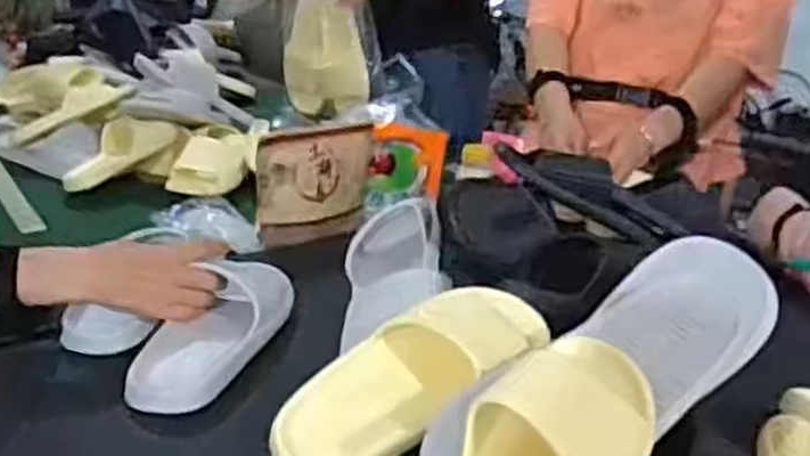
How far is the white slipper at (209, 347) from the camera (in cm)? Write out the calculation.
Edges: (267, 263), (150, 414)
Real span across the view ≈ 18.4 cm
Span in the image = √((267 - 150)² + (414 - 263)²) = 191 px
Focal length ≈ 890 px
Distance = focal length · real span / span in the image = 890 · 18.4 / 191 = 85.7 cm
